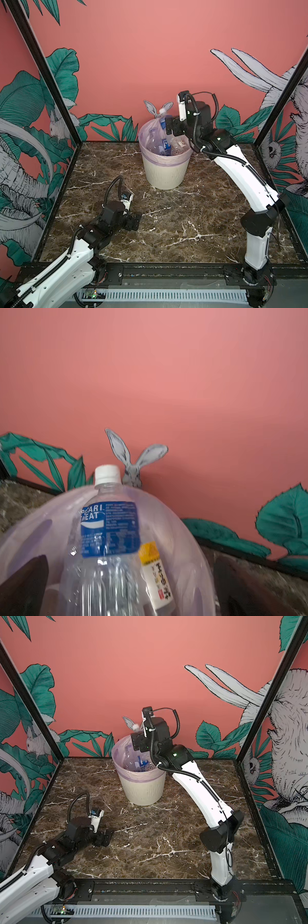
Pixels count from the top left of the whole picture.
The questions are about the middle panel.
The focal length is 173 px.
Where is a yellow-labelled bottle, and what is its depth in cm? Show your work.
Pixel: (154, 574)
Endpoints: (146, 582), (166, 575)
Apparent size = sqrt((166 - 146)**2 + (582 - 575)**2) = 21 px
True size ~ 3.4 cm
Distance from the camera = focal length * true size / apparent size = 173 * 3.4 / 21 = 28.0 cm
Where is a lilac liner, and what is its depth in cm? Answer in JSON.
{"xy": [46, 524], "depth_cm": 25.5}
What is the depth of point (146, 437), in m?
0.424
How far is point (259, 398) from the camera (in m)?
0.306
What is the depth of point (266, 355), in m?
0.270
